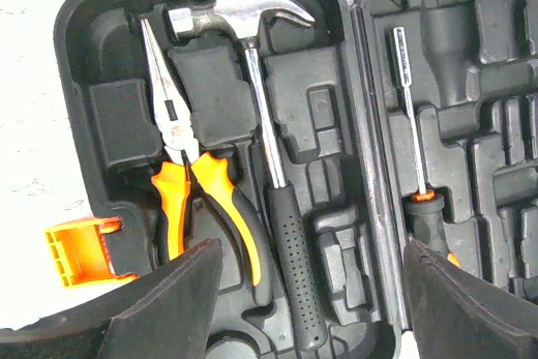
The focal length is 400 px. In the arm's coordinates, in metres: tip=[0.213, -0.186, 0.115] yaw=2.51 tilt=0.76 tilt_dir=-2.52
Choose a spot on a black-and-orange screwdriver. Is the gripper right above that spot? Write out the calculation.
Black-and-orange screwdriver: pixel (423, 208)
Spot straight below the gripper: (271, 207)
Error right in the picture ≈ 0.093 m
Error up in the picture ≈ -0.003 m
Picture right, in the arm's axes = (cos(yaw), sin(yaw)) = (cos(2.51), sin(2.51)) = (-0.807, 0.590)
Picture up, in the arm's axes = (-sin(yaw), cos(yaw)) = (-0.590, -0.807)
Move = error right × picture right + error up × picture up = 0.093 × (-0.807, 0.590) + (-0.003) × (-0.590, -0.807) = (-0.073, 0.057) m
Goal = tip + move = (0.213, -0.186) + (-0.073, 0.057) = (0.140, -0.129) m
Length of the move = √((-0.073)² + 0.057²) = 0.093 m
Lined up (within 0.02 m)? 0.093 ≥ 0.02, so no
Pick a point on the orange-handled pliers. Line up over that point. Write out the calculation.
Orange-handled pliers: pixel (172, 182)
Spot straight below the gripper: (271, 207)
Error right in the picture ≈ -0.052 m
Error up in the picture ≈ 0.017 m
Picture right, in the arm's axes = (cos(yaw), sin(yaw)) = (cos(2.51), sin(2.51)) = (-0.807, 0.590)
Picture up, in the arm's axes = (-sin(yaw), cos(yaw)) = (-0.590, -0.807)
Move = error right × picture right + error up × picture up = -0.052 × (-0.807, 0.590) + 0.017 × (-0.590, -0.807) = (0.032, -0.044) m
Goal = tip + move = (0.213, -0.186) + (0.032, -0.044) = (0.245, -0.230) m
Length of the move = √(0.032² + (-0.044)²) = 0.054 m
Lined up to begin with (within 0.02 m)? 0.054 ≥ 0.02, so no
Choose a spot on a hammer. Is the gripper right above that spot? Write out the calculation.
Hammer: pixel (234, 11)
Spot straight below the gripper: (271, 207)
Error right in the picture ≈ -0.018 m
Error up in the picture ≈ 0.104 m
Picture right, in the arm's axes = (cos(yaw), sin(yaw)) = (cos(2.51), sin(2.51)) = (-0.807, 0.590)
Picture up, in the arm's axes = (-sin(yaw), cos(yaw)) = (-0.590, -0.807)
Move = error right × picture right + error up × picture up = -0.018 × (-0.807, 0.590) + 0.104 × (-0.590, -0.807) = (-0.047, -0.095) m
Goal = tip + move = (0.213, -0.186) + (-0.047, -0.095) = (0.166, -0.281) m
Length of the move = √((-0.047)² + (-0.095)²) = 0.106 m
Lined up (within 0.02 m)? 0.106 ≥ 0.02, so no
